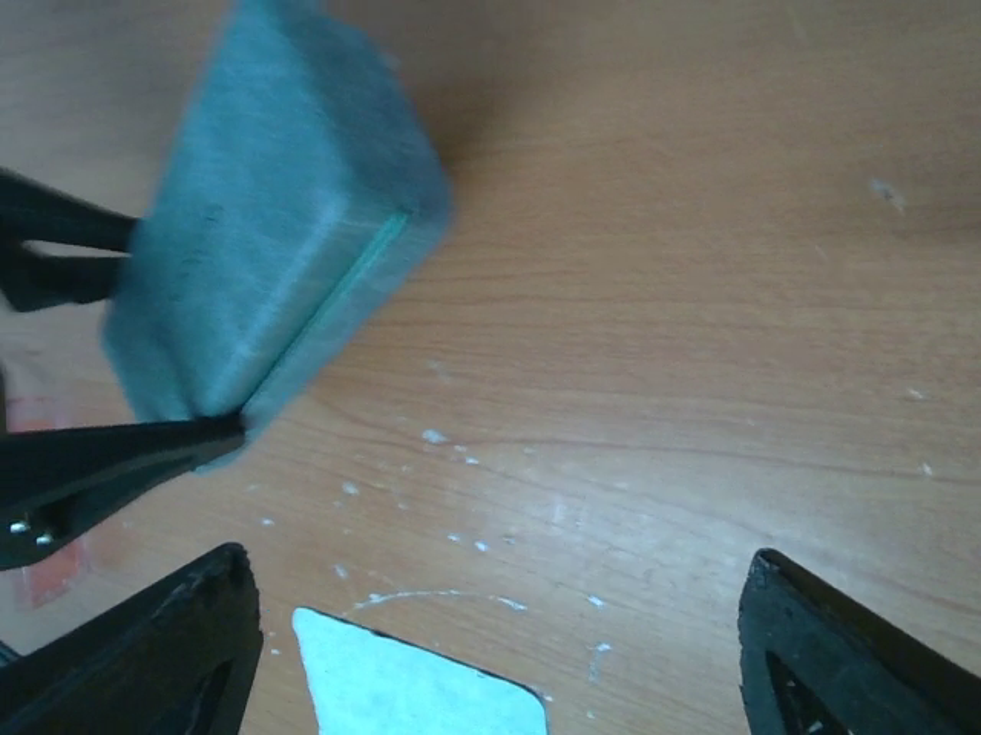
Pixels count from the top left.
Operator: which direction should the robot hand go, and how much, to face the case at pixel (276,293) straight on
In millimetres, please.
Robot: left: 54 and up: 21
Operator: I need the approach-axis distance from the fingertips to the case at pixel (276,293). In millimetres, please. Leave out the unit.
Robot: 67
